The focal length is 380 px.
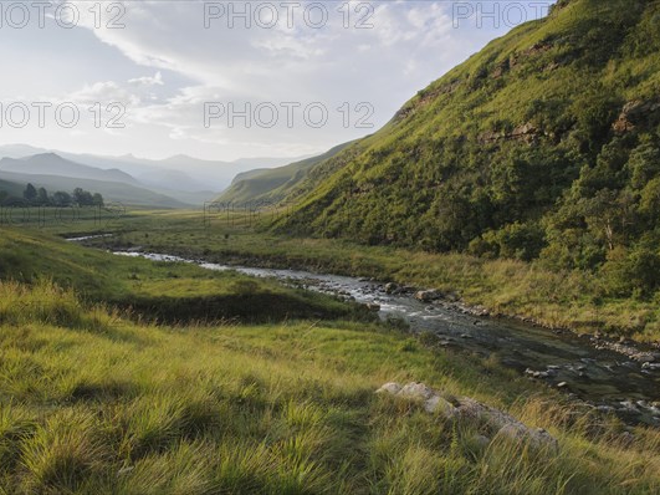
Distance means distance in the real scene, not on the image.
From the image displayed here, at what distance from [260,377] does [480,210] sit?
42047mm

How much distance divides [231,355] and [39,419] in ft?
18.3

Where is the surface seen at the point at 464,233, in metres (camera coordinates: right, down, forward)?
(15.49, -1.65, 43.84)

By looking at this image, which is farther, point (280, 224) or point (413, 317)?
point (280, 224)

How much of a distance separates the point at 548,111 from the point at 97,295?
170ft

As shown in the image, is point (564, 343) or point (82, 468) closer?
point (82, 468)

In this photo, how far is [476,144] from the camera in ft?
180

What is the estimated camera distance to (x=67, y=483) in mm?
3372

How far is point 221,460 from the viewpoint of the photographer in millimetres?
3968

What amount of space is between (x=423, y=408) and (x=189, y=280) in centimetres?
2193

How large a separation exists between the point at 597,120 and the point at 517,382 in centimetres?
3749

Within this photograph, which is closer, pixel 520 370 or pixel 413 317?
pixel 520 370

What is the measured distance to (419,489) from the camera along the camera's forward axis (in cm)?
389

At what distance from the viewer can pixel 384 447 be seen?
4770 mm

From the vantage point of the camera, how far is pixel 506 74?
65.1m

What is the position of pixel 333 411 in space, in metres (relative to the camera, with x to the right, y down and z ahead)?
(0.06, 2.43, 5.63)

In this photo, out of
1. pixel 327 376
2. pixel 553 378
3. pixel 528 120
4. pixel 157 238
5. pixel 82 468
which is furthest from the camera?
pixel 157 238

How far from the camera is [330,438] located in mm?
4711

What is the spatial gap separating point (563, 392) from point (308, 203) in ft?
216

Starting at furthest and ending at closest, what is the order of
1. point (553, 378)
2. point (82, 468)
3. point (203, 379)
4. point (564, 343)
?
1. point (564, 343)
2. point (553, 378)
3. point (203, 379)
4. point (82, 468)

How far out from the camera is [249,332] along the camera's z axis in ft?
57.2

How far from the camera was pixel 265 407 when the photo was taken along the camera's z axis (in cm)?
570

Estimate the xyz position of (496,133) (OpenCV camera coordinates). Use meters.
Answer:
(23.23, -15.87, 53.02)
